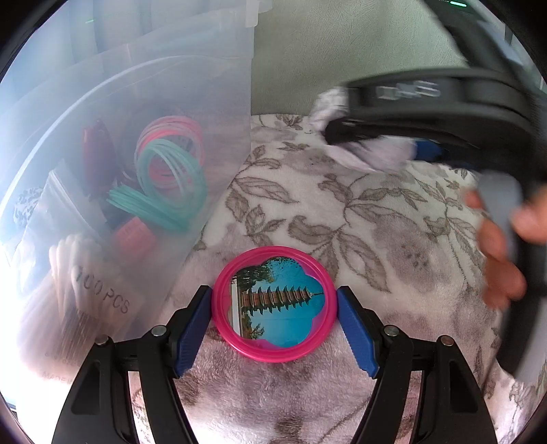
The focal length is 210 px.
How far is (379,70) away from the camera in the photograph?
8.05 inches

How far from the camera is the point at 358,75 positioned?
0.22 m

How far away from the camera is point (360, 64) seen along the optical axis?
0.20 metres

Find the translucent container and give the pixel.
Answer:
(191, 85)

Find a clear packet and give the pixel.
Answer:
(99, 301)

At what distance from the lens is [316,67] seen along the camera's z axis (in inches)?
9.01

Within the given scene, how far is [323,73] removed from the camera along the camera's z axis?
23.4cm
